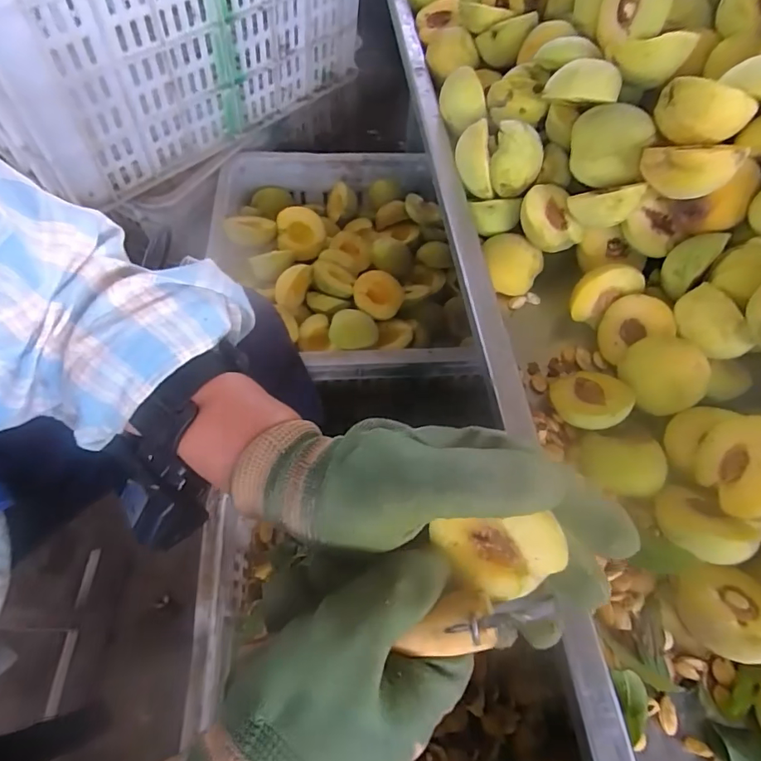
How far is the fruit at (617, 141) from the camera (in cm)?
37.5
